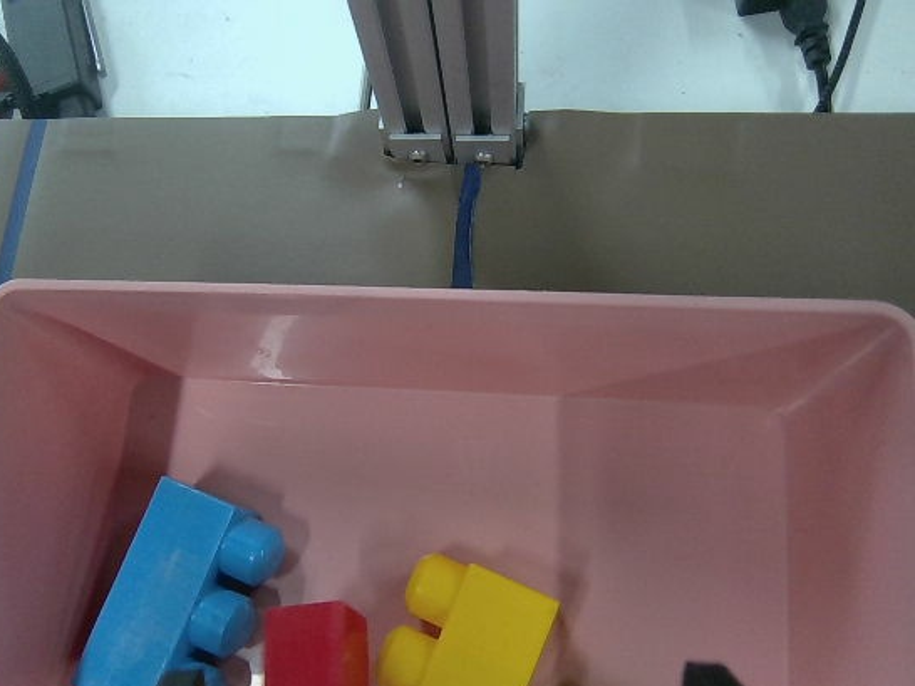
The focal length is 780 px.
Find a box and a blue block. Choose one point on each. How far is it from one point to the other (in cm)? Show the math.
Box: at (689, 468), depth ≈ 33.1 cm
Blue block: at (168, 611), depth ≈ 32.0 cm
Offset across the image ≈ 22.6 cm
Depth offset = 33.1 - 32.0 = 1.1 cm
Total distance = sqrt(offset across the image^2 + depth offset^2) = sqrt(22.6^2 + 1.1^2) = 22.6 cm
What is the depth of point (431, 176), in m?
0.383
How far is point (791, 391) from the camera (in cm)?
30.5
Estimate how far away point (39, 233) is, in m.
0.416
